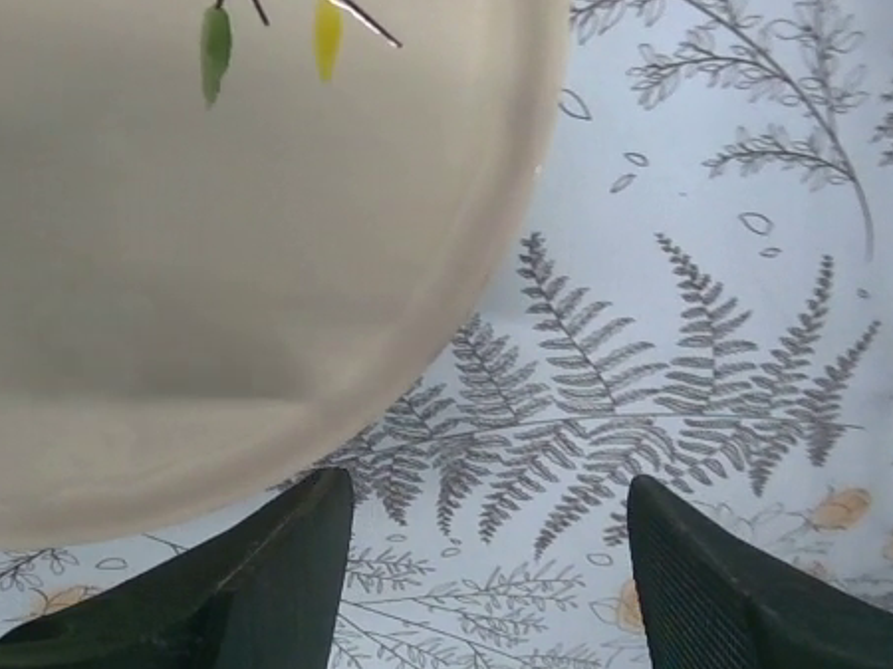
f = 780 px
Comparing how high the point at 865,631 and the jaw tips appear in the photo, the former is lower.
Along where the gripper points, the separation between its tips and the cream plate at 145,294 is 3.1 centimetres.
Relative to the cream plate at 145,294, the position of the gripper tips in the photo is lower.
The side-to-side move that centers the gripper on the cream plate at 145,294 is 6.7 centimetres to the left.
